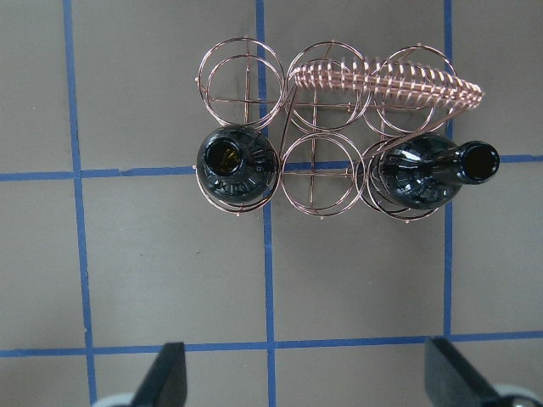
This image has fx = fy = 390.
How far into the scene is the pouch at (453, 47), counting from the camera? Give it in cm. I'd need a view that shows the pouch, and this one doesn't.
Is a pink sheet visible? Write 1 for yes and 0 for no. 0
